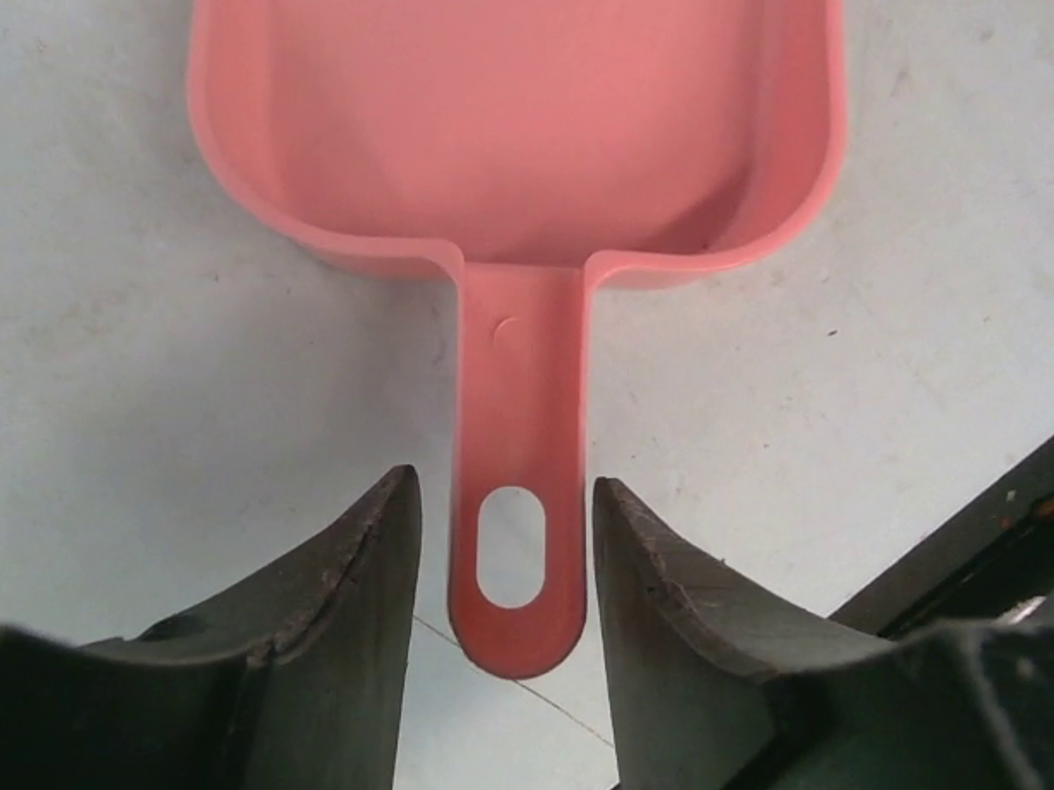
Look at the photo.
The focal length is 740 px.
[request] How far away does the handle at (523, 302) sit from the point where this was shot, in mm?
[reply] about 144 millimetres
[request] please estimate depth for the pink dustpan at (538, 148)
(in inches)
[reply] about 7.1 inches
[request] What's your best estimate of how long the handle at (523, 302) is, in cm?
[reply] about 7.8 centimetres
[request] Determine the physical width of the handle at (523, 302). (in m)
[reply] about 0.025 metres
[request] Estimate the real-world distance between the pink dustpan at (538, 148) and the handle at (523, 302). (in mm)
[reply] about 56 millimetres
